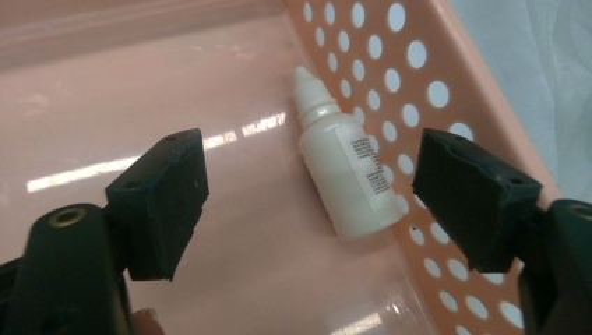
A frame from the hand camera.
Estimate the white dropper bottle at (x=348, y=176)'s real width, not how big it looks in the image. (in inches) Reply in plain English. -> The true width of the white dropper bottle at (x=348, y=176) is 1.2 inches.
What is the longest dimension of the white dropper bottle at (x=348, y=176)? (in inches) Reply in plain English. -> At its longest, the white dropper bottle at (x=348, y=176) measures roughly 3.3 inches.
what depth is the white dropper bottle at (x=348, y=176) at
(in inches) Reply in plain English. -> The range from the camera to the white dropper bottle at (x=348, y=176) is 4.9 inches.
